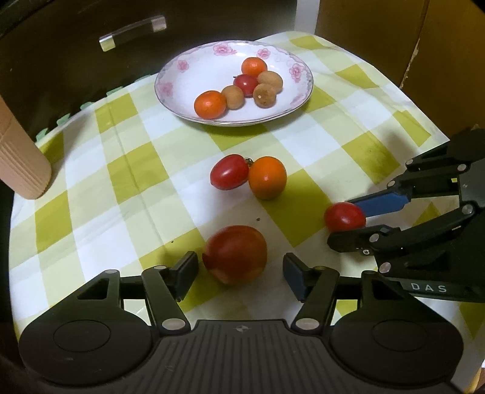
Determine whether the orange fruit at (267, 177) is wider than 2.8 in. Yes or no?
no
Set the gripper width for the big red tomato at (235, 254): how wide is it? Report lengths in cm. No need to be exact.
4 cm
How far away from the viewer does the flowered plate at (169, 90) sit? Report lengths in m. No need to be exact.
0.23 m
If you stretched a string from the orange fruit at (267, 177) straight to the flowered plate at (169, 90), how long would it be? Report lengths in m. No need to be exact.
0.16 m
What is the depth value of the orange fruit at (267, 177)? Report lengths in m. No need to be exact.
0.17 m
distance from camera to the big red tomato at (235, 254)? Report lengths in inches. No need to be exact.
5 in
